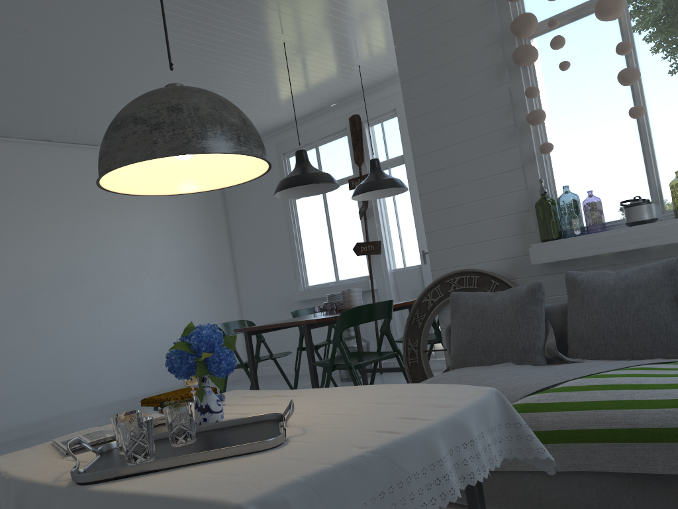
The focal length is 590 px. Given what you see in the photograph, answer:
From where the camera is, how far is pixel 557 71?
3.86 m

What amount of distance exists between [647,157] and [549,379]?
1.63 meters

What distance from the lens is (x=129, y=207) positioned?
849cm

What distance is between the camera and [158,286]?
28.4 feet

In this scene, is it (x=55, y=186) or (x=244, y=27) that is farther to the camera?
(x=55, y=186)

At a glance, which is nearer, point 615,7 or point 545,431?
point 545,431

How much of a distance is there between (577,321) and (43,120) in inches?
253

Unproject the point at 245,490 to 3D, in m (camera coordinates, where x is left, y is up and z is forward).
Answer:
(0.20, -0.48, 1.26)

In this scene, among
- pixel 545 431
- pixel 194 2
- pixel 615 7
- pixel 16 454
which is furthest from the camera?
pixel 194 2

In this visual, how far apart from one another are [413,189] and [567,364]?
443 centimetres

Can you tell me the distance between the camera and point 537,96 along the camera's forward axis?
12.4 ft

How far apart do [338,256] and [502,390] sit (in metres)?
5.59

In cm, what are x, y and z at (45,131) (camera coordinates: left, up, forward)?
(368, 167, 735)

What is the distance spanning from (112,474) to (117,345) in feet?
22.9

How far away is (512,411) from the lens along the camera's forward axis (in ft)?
6.40

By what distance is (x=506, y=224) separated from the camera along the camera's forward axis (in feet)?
13.4

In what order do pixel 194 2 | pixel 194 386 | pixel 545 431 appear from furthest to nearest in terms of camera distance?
1. pixel 194 2
2. pixel 545 431
3. pixel 194 386

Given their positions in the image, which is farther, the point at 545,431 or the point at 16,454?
the point at 545,431

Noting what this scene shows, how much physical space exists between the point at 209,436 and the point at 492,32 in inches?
135

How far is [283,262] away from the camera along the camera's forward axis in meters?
8.96

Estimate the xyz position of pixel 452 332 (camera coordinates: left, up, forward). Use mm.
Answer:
(-719, -425, 3718)

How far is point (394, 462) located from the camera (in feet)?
4.87

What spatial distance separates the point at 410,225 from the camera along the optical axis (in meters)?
7.48
